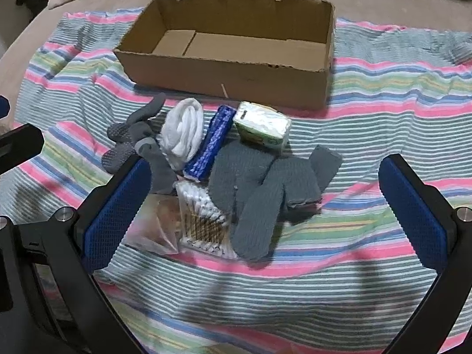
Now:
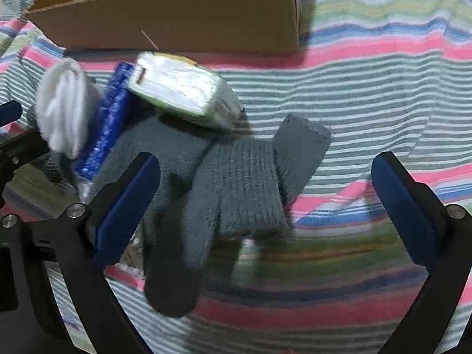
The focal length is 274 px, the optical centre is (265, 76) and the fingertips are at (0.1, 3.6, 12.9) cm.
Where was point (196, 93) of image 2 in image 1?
[278, 128]
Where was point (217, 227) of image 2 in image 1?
[282, 204]
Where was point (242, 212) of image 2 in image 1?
[298, 193]
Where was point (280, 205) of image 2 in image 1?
[319, 193]
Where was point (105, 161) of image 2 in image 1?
[212, 165]
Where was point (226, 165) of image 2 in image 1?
[286, 170]
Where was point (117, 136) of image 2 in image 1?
[218, 150]
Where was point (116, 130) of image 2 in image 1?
[217, 146]
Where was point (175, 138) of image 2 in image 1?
[254, 153]
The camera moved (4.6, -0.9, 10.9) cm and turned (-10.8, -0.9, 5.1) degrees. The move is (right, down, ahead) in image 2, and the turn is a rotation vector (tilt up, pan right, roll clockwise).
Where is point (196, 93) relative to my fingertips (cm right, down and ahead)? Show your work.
In image 1: (278, 128)
Lens distortion: small
Corrected for the turn = (278, 128) rotated by (10.8, 0.9, -5.1) degrees = (284, 74)
Shift in x = 284 - 196 = 88 px
Pixels from centre = 284 - 265 = 19 px
Depth = (focal length × move right - pixels from centre × move ahead) / shift = (274 × 4.6 - 19 × 10.9) / 88 = (1260.4 - 207.1) / 88 = 1053.3 / 88 = 12.0 cm
Right of the camera = (x - centre x) × depth / focal length = (196 - 265) × 12.0 / 274 = -3.0 cm
Down from the camera = (y - centre y) × depth / focal length = (93 - 76) × 12.0 / 274 = 0.7 cm
Offset = (right, down, depth) - fingertips = (-3.0, 0.7, 12.0) - (0.1, 3.6, 12.9) = (-3.1, -2.9, -0.9) cm
Would the fingertips close on that exact spot? no
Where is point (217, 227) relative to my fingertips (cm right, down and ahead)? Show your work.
In image 1: (282, 204)
Lens distortion: large, but it has little effect on this depth
Corrected for the turn = (282, 204) rotated by (10.8, 0.9, -5.1) degrees = (293, 144)
Shift in y = 144 - 227 = -83 px
Pixels from centre = 144 - 76 = 68 px
Depth = (focal length × move down - pixels from centre × move ahead) / shift = (274 × (-0.9) - 68 × 10.9) / (-83) = (-246.6 - 741.2) / (-83) = -987.8 / (-83) = 11.9 cm
Right of the camera ≈ -2.4 cm
Down from the camera ≈ 7.5 cm
Offset = (right, down, depth) - fingertips = (-2.4, 7.5, 11.9) - (0.1, 3.6, 12.9) = (-2.5, 3.9, -1.0) cm
Would the fingertips close on that exact spot? no
